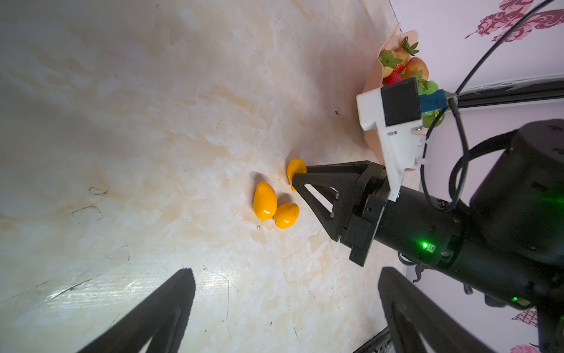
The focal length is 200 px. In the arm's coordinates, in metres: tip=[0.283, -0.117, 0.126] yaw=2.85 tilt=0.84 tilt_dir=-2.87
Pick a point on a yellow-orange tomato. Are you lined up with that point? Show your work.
Yellow-orange tomato: pixel (286, 214)
Where the gripper would land if lowered straight down: (197, 224)
Error right in the picture ≈ 0.093 m
Error up in the picture ≈ -0.005 m, after correcting for the viewing angle (in raw pixels, the point is above the landing spot)
Picture right, in the arm's axes = (cos(yaw), sin(yaw)) = (cos(2.85), sin(2.85)) = (-0.958, 0.287)
Picture up, in the arm's axes = (-sin(yaw), cos(yaw)) = (-0.287, -0.958)
Move = error right * picture right + error up * picture up = 0.093 * (-0.958, 0.287) + (-0.005) * (-0.287, -0.958) = (-0.088, 0.031) m
New position = tip + move = (0.283, -0.117) + (-0.088, 0.031) = (0.195, -0.086) m
Length of the move = sqrt((-0.088)^2 + 0.031^2) = 0.093 m
Lined up (within 0.02 m)? 0.093 >= 0.02, so no
